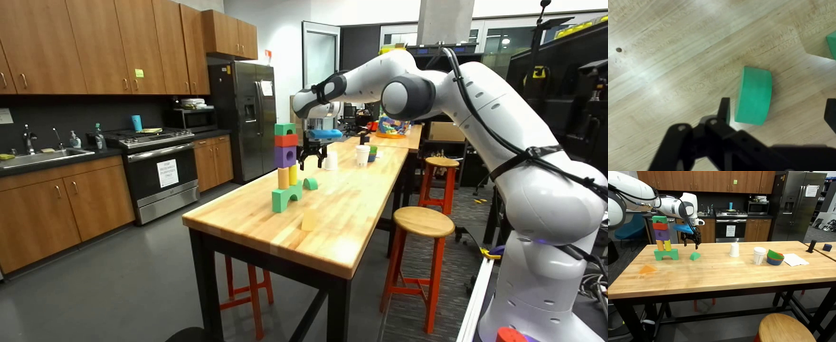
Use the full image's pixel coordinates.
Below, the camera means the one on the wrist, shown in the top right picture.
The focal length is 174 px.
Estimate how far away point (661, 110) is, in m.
0.276
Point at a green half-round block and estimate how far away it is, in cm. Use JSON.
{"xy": [753, 95], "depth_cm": 20.6}
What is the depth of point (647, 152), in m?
0.299
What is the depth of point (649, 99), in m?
0.269
